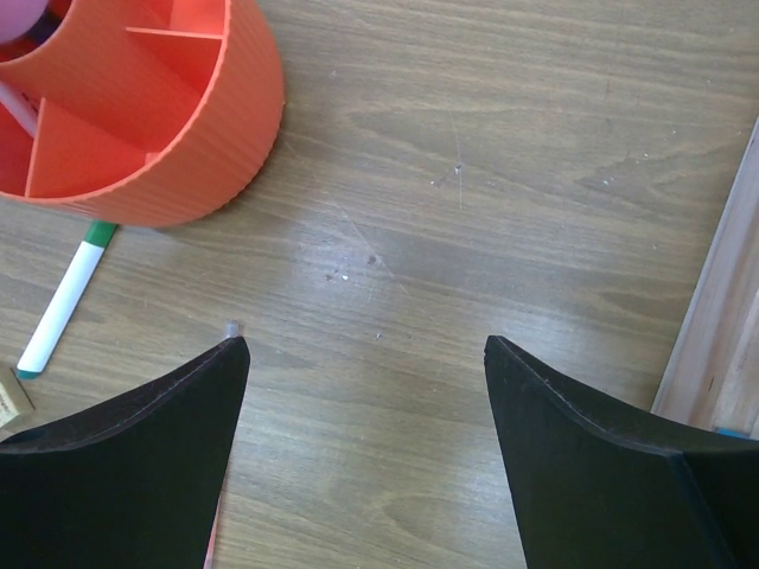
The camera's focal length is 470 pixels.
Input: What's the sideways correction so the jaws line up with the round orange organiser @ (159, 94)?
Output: Left by 98 mm.
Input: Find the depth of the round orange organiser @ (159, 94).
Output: 217 mm.
